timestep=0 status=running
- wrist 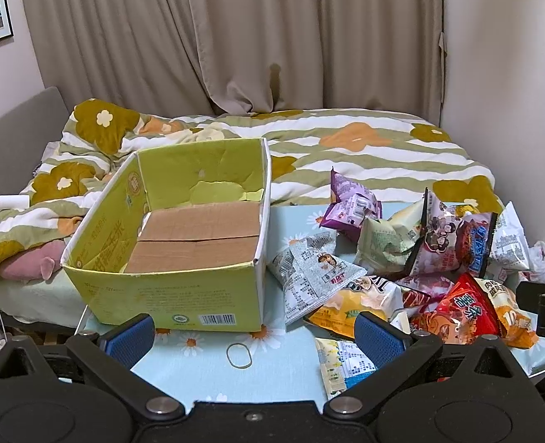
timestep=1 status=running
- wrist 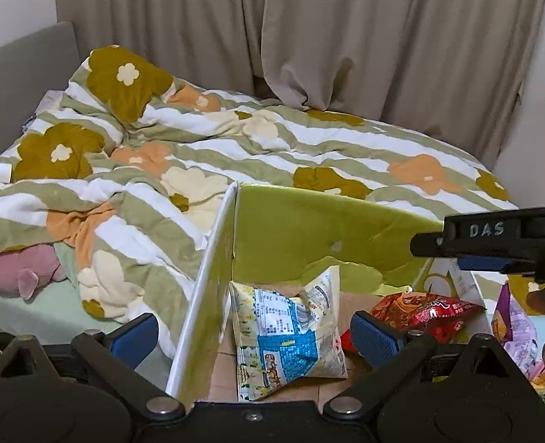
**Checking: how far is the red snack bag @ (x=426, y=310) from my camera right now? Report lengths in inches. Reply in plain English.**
9.7 inches or so.

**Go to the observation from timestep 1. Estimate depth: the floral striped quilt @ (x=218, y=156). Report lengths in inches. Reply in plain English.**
That's 34.8 inches.

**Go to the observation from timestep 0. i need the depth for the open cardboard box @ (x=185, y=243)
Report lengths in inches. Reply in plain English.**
Somewhere near 20.1 inches.

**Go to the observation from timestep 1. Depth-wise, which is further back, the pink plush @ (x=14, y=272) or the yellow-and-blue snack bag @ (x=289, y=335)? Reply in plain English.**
I'd go with the pink plush.

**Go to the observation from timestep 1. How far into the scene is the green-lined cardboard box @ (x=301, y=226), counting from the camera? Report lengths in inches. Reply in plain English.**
12.9 inches or so.

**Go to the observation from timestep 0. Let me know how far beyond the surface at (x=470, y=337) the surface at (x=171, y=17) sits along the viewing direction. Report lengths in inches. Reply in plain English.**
by 36.6 inches

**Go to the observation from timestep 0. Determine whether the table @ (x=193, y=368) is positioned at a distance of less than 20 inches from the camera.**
yes

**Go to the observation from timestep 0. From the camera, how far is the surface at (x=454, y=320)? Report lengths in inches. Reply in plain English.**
Close to 11.2 inches.

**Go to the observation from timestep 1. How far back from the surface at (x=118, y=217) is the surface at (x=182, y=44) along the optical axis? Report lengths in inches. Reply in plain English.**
That's about 21.8 inches.

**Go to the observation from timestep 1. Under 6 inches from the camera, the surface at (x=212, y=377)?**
no

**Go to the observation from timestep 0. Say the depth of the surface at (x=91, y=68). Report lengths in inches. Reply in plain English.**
About 52.3 inches.

